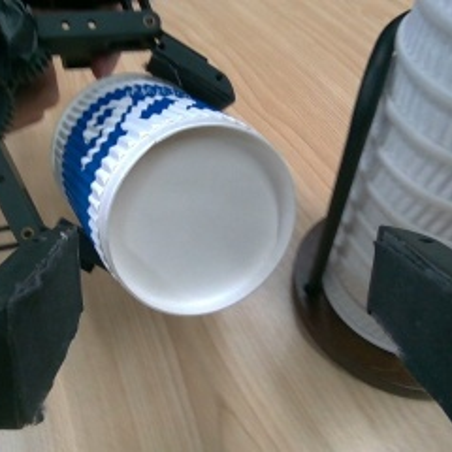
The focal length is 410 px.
Looking at this picture, how long is the blue-and-white ribbed paper cup seen at column 174, row 179?
=> 0.098 m
I'm about to grab the blue-and-white ribbed paper cup seen at column 174, row 179. How wide is it?
=> 0.058 m
